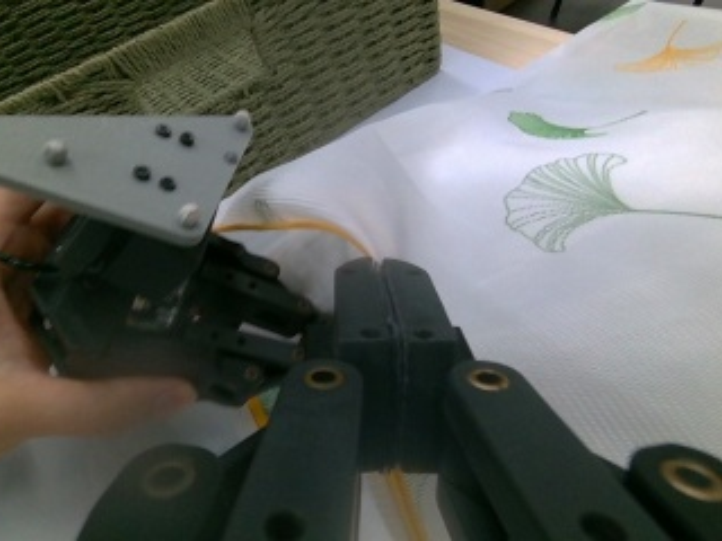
Q: depth from camera for pixel column 585, row 59
Reply in plain English.
A: Relative to the camera, pixel column 585, row 59 sits at a depth of 37.7 cm.
Q: Which of these is closer to the viewer: pixel column 520, row 424 or pixel column 100, row 93? Reply in plain English.
A: From the camera's viewpoint, the closer of pixel column 520, row 424 and pixel column 100, row 93 is pixel column 520, row 424.
Q: how about pixel column 240, row 129, is it farther than 9 cm from the camera
Answer yes or no.
A: Yes.
Q: Distance of pixel column 436, row 68 relative to pixel column 240, row 129? Reply in plain English.
A: Pixel column 240, row 129 and pixel column 436, row 68 are 29.0 cm apart.
Q: I'm trying to tell which is farther from the camera, pixel column 436, row 68 or pixel column 98, row 348. Reply in plain English.
A: Of pixel column 436, row 68 and pixel column 98, row 348, the one with the larger depth is pixel column 436, row 68.
Q: I'm wondering how far pixel column 520, row 424 is from pixel column 368, row 267. Reply in plain English.
A: distance from pixel column 368, row 267 to pixel column 520, row 424 is roughly 7.0 cm
Q: Guess how far pixel column 368, row 267 is from the lens. Reply in plain English.
A: From the viewpoint of this photo, pixel column 368, row 267 is 12.7 cm away.
